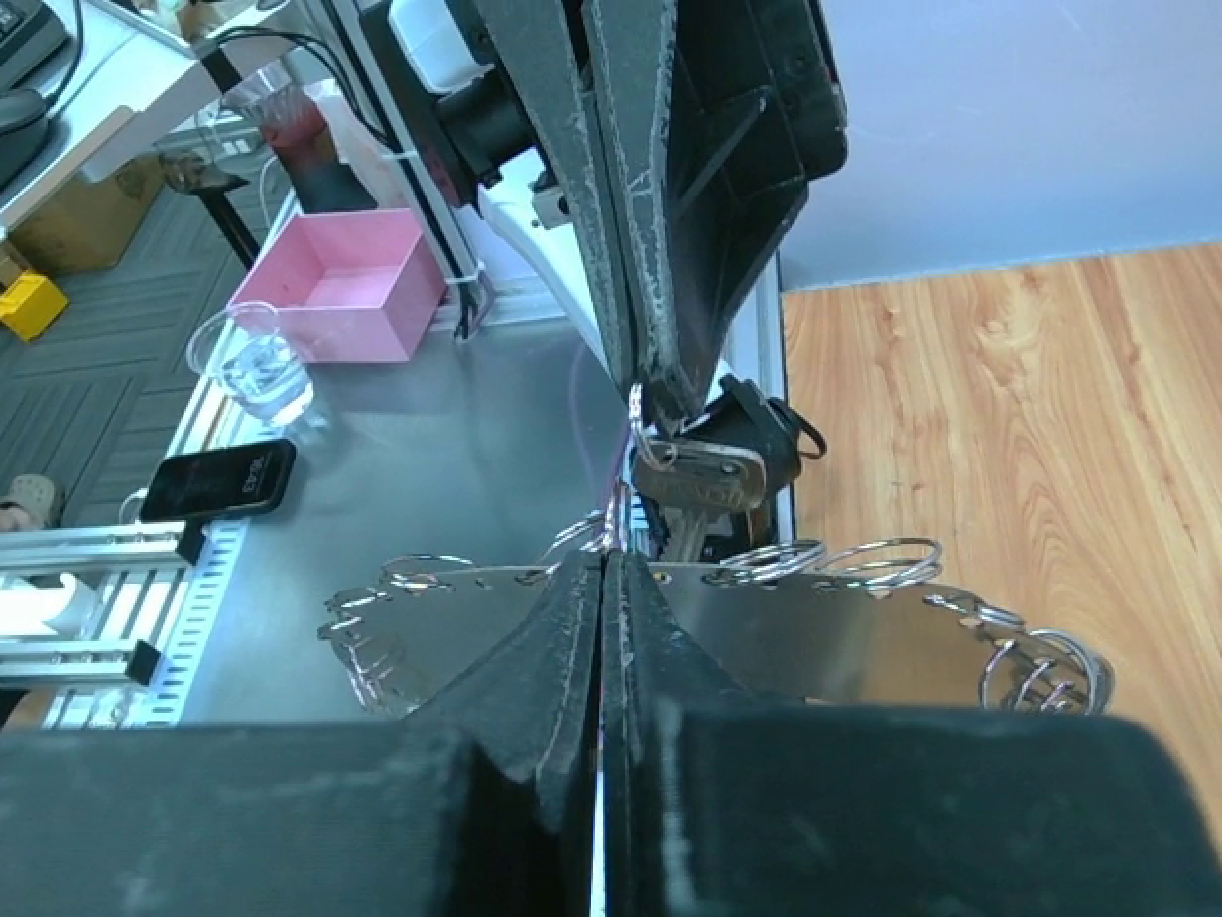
- Along the camera axes (x forward, y right, z up), how far is the phone from the camera in each direction? Give signed values in cm.
= (76.7, -33.7, -0.9)
- If the camera's axes are x forward, y right, z up, what are the coordinates of the small silver key relative to the camera, in cm?
= (15.2, 1.9, -0.3)
